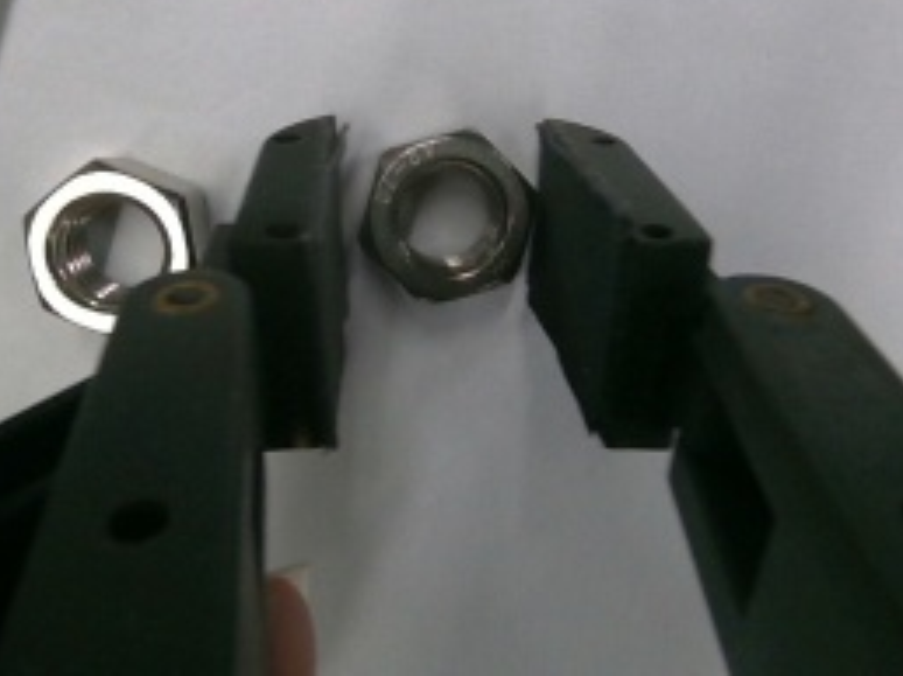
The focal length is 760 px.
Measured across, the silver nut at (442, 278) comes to 2.0cm.
